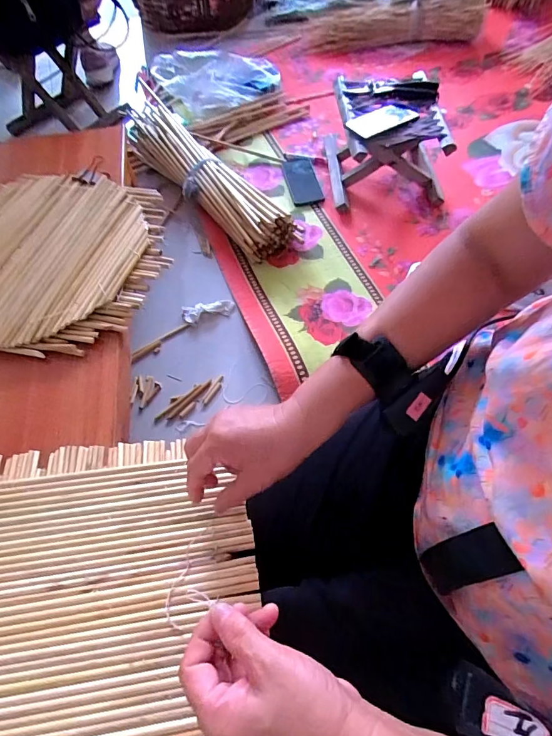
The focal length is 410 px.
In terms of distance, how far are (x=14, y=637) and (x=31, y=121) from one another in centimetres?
131.2

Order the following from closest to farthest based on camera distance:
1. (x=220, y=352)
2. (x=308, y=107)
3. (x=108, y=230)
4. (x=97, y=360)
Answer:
(x=97, y=360), (x=108, y=230), (x=220, y=352), (x=308, y=107)

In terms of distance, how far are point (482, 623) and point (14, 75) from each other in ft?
4.677

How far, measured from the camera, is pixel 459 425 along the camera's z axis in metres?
0.349

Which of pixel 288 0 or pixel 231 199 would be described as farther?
pixel 288 0

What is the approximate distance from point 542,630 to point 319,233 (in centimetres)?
84.1

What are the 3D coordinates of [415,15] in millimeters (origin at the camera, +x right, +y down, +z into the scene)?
(415, -1045, 1214)

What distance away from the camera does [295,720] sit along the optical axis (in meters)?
0.226

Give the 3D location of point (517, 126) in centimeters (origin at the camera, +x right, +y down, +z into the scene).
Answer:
(63.2, -63.2, 107.0)

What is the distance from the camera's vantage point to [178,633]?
0.345 meters

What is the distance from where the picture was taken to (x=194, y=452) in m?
0.366

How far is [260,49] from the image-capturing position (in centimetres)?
125.3

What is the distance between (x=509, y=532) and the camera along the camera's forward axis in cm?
25.5

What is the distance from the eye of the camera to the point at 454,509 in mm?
315

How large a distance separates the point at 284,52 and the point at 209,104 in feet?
1.173

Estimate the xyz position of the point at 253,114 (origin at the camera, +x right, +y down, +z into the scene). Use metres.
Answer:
(-0.060, -0.685, 1.105)

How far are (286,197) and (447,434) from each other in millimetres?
804

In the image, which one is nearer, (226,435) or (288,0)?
(226,435)

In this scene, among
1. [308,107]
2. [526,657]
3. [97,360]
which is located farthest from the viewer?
[308,107]

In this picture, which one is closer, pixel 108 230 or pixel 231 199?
pixel 108 230

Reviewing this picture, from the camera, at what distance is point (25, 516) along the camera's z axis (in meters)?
0.400

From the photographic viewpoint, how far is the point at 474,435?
0.314 metres

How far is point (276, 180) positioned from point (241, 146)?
15.6 centimetres
